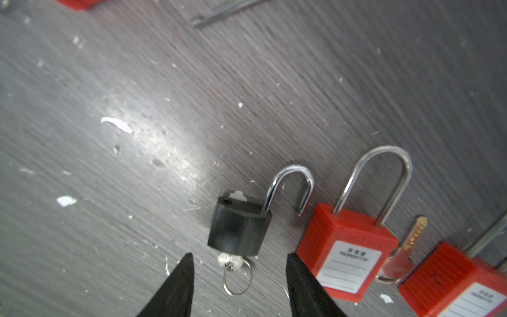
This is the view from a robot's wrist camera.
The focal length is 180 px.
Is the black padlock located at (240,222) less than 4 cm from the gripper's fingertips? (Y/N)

Y

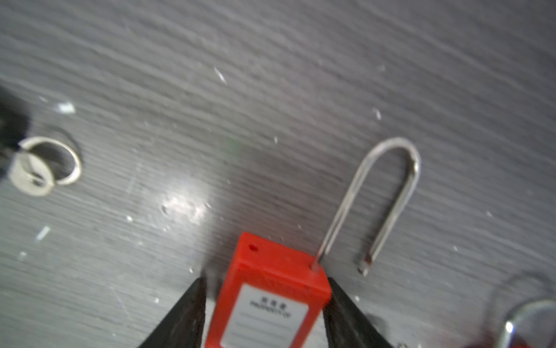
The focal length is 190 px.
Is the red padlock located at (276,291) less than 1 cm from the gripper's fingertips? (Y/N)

N

